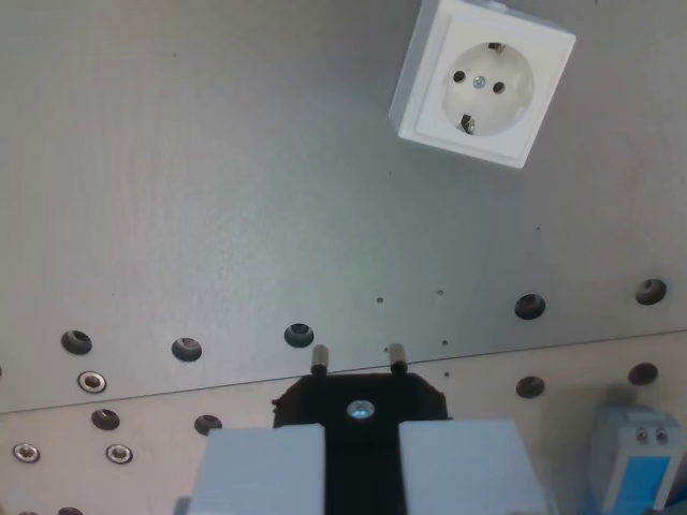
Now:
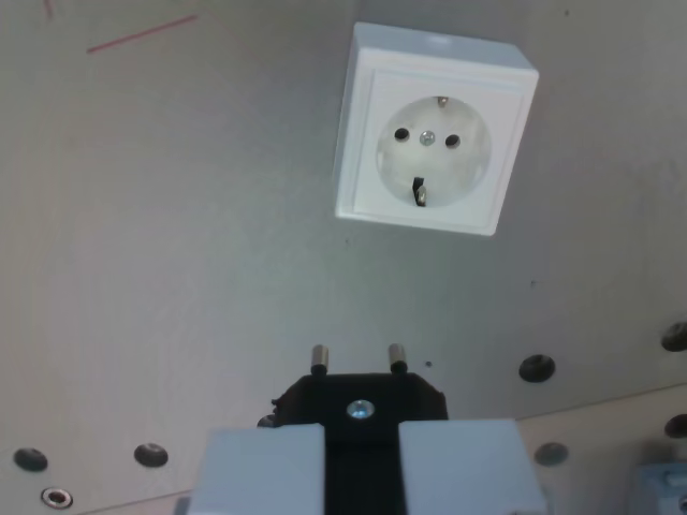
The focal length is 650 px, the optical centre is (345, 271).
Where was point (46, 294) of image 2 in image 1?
[126, 187]
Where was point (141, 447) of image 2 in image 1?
[177, 343]
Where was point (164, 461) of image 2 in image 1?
[197, 357]
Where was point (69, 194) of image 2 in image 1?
[164, 100]
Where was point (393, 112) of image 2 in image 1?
[461, 51]
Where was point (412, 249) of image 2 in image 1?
[443, 187]
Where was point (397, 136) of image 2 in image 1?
[455, 78]
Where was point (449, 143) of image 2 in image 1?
[495, 89]
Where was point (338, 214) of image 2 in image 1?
[400, 134]
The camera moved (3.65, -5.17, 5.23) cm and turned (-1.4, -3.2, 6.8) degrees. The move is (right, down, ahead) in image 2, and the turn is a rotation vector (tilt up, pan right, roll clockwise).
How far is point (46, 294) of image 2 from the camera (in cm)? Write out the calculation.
Match in image 1: (126, 187)
Lens distortion: small
Corrected for the turn = (126, 187) rotated by (1.4, 3.2, -6.8) degrees = (156, 196)
Disparity in x = 156 - 46 = 110 px
Pixels from centre = 156 - 345 = -189 px
Depth = (focal length · move right - pixels from centre · move ahead) / disparity = (650 · 3.65 - (-189) · 5.23) / 110 = (2372.5 - (-988.47)) / 110 = 3360.97 / 110 = 30.6 cm
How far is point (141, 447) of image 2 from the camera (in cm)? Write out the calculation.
Match in image 1: (177, 343)
Lens distortion: small
Corrected for the turn = (177, 343) rotated by (1.4, 3.2, -6.8) degrees = (224, 343)
Disparity in y = 343 - 447 = -104 px
Pixels from centre = 343 - 271 = 72 px
Depth = (focal length · move down - pixels from centre · move ahead) / disparity = (650 · (-5.17) - 72 · 5.23) / (-104) = (-3360.5 - 376.56) / (-104) = -3737.06 / (-104) = 35.9 cm
